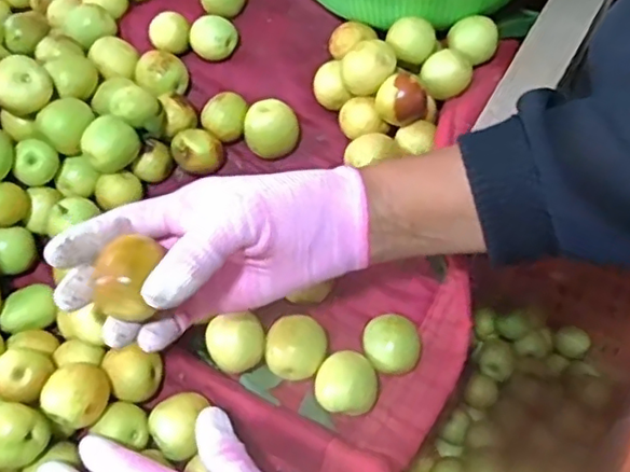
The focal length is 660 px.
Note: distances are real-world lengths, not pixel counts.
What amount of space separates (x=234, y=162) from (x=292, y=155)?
4.8cm

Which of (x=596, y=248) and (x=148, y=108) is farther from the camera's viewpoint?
(x=148, y=108)

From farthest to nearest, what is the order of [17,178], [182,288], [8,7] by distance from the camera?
[8,7]
[17,178]
[182,288]

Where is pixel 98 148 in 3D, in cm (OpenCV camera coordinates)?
(-15.9, -6.5, 48.5)

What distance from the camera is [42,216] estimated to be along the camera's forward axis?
1.643ft

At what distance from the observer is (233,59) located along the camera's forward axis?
560 mm

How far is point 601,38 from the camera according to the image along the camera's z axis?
1.587ft

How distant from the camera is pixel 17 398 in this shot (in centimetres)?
39.7

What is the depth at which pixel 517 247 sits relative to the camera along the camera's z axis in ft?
1.225

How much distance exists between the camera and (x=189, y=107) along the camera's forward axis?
21.08 inches

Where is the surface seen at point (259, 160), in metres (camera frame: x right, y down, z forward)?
(-0.045, -0.062, 0.534)

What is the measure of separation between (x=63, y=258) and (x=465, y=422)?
1.404 ft

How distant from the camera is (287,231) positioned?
0.350 m

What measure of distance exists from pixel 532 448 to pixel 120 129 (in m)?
0.478

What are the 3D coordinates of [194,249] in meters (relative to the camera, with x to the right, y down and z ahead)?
(-0.060, 0.007, 0.331)

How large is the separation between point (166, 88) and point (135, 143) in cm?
6.6

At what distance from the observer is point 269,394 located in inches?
17.30

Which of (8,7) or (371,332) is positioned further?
(8,7)

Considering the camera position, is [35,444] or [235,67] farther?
[235,67]

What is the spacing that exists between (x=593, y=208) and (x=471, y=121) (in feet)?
0.541

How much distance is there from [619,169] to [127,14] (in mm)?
454

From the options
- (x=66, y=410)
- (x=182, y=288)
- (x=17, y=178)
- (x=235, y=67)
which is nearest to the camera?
(x=182, y=288)

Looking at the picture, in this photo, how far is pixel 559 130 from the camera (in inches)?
13.86
